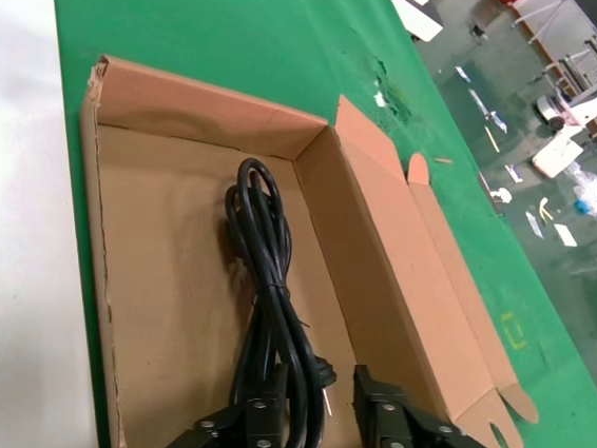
### For the spot at pixel (464, 118) and the spot at pixel (158, 10), which is farther from the camera? Reply in plain English.
Farther: the spot at pixel (464, 118)

### Please compute the straight-line distance between the spot at pixel (596, 400) and the spot at pixel (148, 313). A rough figure will do. Reply in plain English.
About 0.56 meters, straight-line.

### Which has the larger depth value, the spot at pixel (123, 421) or the spot at pixel (478, 76)? Reply in plain English.
Farther: the spot at pixel (478, 76)

